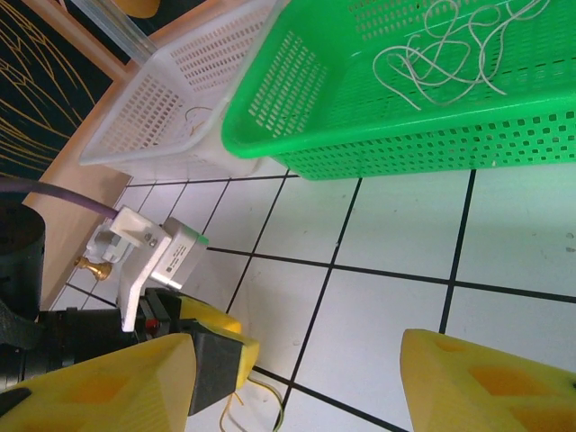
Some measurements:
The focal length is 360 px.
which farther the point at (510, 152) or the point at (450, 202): the point at (450, 202)
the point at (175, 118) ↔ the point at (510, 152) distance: 59 cm
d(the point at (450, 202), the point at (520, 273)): 7 cm
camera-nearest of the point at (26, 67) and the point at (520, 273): the point at (520, 273)
